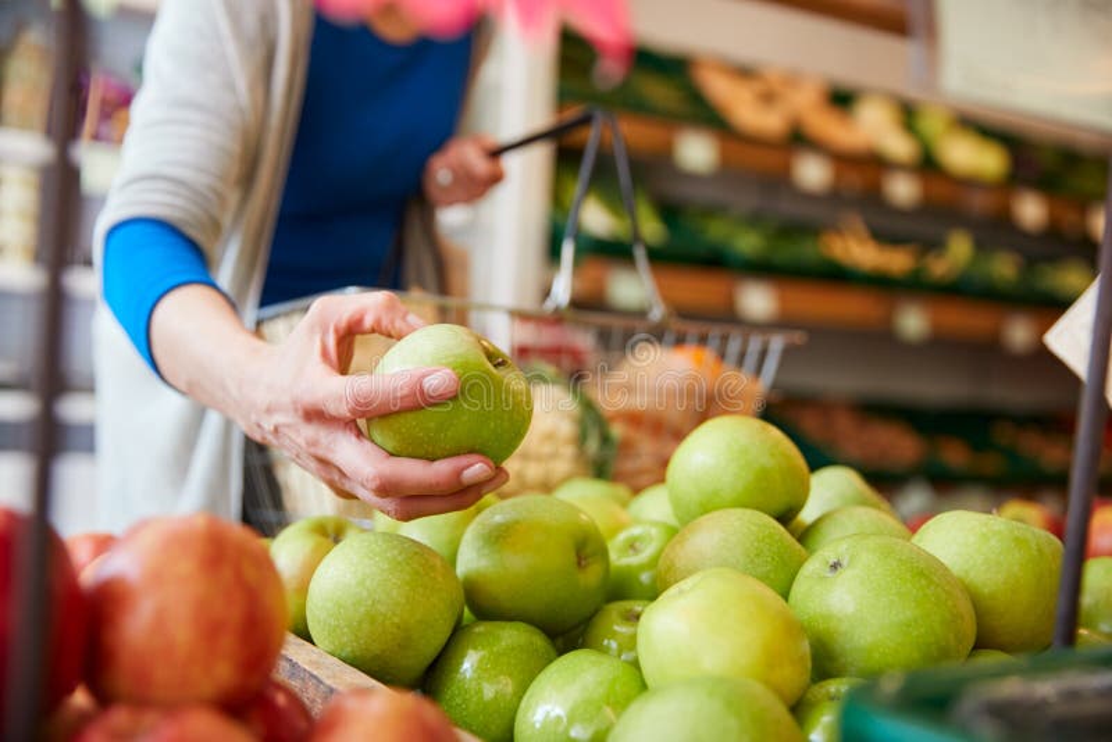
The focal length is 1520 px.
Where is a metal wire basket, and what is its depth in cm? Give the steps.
Location: (570, 377)
Edge pixels: (249, 456), (799, 331)
Size in the image = sqrt((799 - 249)^2 + (456 - 331)^2) = 564 px
Physical size ≈ 41.2 cm
Depth = focal length * physical size / size in the image = 1520 * 41.2 / 564 = 111.0 cm
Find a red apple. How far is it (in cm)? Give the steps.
Location: (185, 614)
Edge pixels: (89, 670), (273, 563)
Size in the image = sqrt((273 - 89)^2 + (670 - 563)^2) = 213 px
Physical size ≈ 8.3 cm
Depth = focal length * physical size / size in the image = 1520 * 8.3 / 213 = 59.2 cm
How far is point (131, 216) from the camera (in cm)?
88.8
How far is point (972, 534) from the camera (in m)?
0.75
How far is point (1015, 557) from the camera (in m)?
0.74
